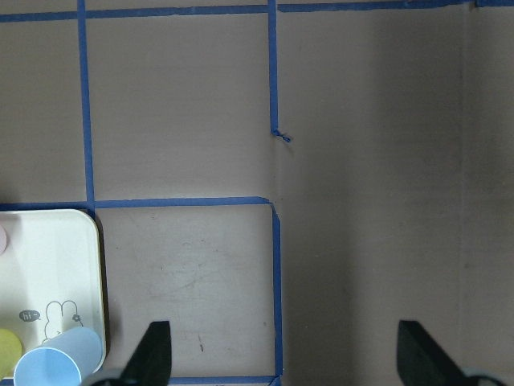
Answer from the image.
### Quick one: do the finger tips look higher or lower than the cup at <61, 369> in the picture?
higher

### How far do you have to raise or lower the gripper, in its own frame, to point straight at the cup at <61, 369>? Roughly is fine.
down: 0.20 meters

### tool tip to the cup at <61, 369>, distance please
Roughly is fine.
0.44 meters

